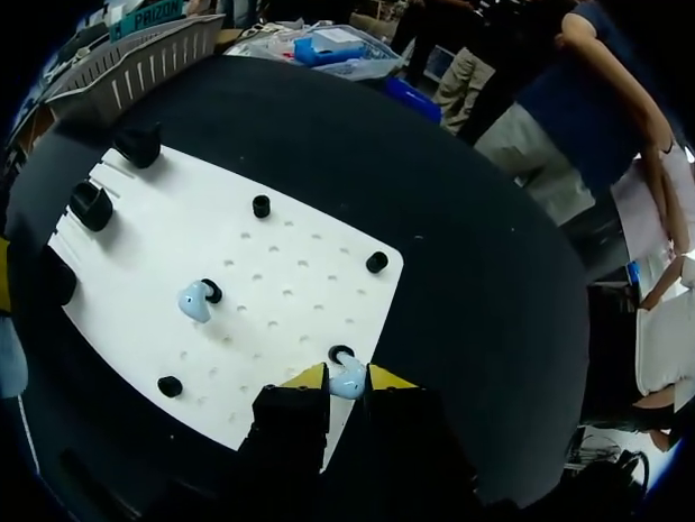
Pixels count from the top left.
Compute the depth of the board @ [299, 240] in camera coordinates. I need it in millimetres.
144 millimetres
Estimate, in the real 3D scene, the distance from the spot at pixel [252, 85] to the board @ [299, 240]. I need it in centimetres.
22.3 centimetres
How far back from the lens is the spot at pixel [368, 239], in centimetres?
15.8 centimetres
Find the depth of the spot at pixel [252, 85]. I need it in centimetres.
20.7 centimetres
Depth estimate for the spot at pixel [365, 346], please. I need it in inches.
5.2 inches
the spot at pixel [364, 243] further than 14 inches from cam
No
